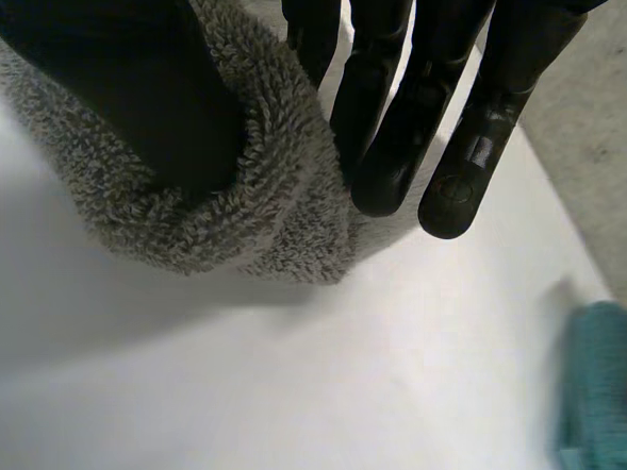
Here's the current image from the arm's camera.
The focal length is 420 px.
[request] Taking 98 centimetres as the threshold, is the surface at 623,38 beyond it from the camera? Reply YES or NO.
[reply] NO
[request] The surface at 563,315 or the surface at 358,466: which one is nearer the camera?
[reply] The surface at 358,466
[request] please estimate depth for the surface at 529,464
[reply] 24.2 centimetres
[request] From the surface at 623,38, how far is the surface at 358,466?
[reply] 65.7 centimetres
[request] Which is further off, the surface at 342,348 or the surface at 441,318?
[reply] The surface at 441,318
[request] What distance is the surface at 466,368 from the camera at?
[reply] 23.8 centimetres
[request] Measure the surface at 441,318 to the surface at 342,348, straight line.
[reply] 8.8 centimetres
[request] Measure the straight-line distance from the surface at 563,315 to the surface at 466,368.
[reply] 21.0 centimetres
